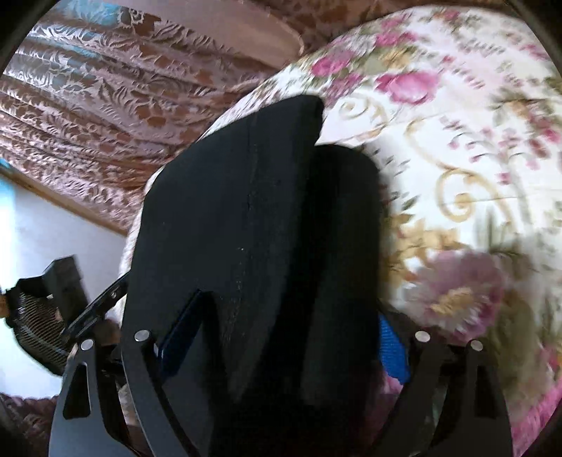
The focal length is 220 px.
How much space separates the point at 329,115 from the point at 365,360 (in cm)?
20.0

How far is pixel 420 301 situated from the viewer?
0.09 m

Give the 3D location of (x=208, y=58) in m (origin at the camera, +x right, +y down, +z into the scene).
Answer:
(-0.149, -0.365, 0.314)

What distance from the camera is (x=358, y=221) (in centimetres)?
10.1

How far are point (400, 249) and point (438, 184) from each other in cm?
4.6

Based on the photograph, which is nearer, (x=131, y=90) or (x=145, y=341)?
(x=145, y=341)

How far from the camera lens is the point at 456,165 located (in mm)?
91

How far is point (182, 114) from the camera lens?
45.4 cm

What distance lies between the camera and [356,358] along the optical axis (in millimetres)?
81

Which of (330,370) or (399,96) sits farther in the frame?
(399,96)

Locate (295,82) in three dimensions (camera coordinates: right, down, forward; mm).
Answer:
(21, -218, 251)

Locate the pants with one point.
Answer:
(246, 211)

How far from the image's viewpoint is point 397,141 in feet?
0.41

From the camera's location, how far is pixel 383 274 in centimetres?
10.6

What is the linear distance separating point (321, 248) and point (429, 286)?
0.06 meters

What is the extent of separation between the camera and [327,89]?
19.9 centimetres

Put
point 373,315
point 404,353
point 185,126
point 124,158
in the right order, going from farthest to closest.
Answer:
point 124,158 > point 185,126 > point 373,315 > point 404,353

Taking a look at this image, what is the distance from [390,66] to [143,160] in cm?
74.5
